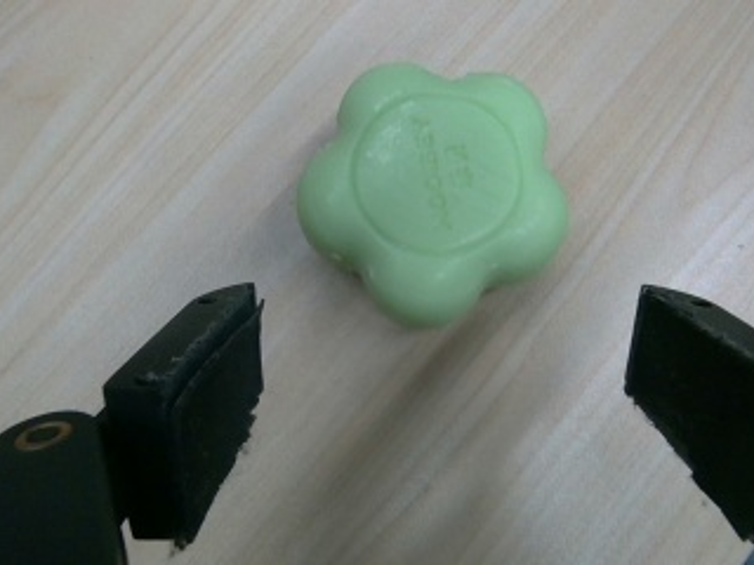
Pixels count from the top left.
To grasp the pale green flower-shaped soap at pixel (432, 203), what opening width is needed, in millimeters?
61mm.
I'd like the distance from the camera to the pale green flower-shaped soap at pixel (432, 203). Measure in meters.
0.115m.
